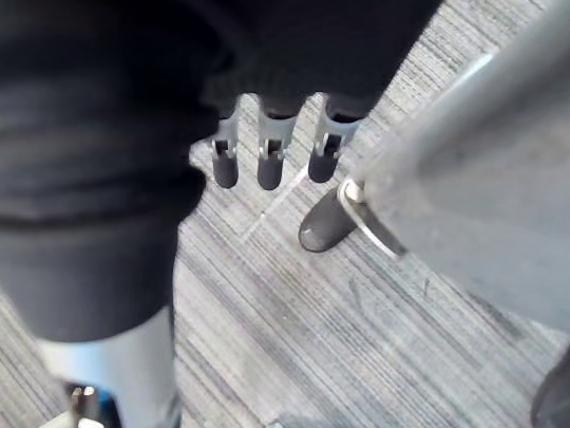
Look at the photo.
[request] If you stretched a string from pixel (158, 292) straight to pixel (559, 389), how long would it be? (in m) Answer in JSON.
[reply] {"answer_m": 0.580}
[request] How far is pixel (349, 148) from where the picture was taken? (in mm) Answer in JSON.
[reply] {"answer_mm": 493}
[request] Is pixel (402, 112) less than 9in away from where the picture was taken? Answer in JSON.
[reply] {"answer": false}
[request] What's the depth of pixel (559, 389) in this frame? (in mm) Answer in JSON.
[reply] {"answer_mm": 427}
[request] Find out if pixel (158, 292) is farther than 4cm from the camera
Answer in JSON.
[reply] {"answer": true}
